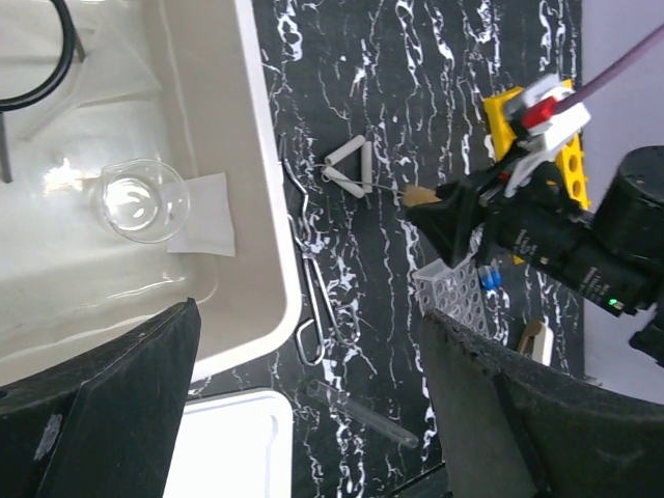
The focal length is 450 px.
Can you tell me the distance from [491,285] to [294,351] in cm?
30.4

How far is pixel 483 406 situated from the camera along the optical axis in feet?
0.29

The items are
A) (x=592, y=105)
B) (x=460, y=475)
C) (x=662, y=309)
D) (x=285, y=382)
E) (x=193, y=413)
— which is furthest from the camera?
(x=592, y=105)

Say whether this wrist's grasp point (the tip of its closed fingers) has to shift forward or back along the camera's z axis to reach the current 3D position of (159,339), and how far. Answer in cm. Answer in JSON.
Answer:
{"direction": "back", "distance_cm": 4.2}

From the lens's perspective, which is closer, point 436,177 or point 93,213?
point 93,213

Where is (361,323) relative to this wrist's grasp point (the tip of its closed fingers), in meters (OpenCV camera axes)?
(0.041, 0.064, 0.354)

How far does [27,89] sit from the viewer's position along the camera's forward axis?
0.31 metres

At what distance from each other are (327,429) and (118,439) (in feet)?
1.42

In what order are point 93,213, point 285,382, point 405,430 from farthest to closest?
point 405,430
point 285,382
point 93,213

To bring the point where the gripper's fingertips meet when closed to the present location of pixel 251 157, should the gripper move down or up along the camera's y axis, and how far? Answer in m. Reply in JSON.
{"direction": "up", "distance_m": 0.075}

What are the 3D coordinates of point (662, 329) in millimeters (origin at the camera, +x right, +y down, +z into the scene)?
(214, 52, 296)

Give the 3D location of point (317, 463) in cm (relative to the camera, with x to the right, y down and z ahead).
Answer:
(-1.6, 23.2, 48.1)

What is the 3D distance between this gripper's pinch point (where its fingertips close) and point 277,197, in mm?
134

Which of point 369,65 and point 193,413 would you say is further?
point 369,65

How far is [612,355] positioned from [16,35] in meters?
0.92

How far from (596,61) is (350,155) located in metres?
0.52

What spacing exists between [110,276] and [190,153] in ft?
0.38

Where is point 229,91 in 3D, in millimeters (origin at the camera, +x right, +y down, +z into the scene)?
(-64, -98, 276)

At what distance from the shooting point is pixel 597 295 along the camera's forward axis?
334 mm

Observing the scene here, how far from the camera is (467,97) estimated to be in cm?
58.0

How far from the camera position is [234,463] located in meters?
0.41

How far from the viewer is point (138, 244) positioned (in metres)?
0.36

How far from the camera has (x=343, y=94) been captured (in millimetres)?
471

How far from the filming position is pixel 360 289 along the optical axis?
499mm

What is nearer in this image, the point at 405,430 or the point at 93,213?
the point at 93,213

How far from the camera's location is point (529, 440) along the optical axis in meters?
0.07

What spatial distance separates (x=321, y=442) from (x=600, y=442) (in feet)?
1.54
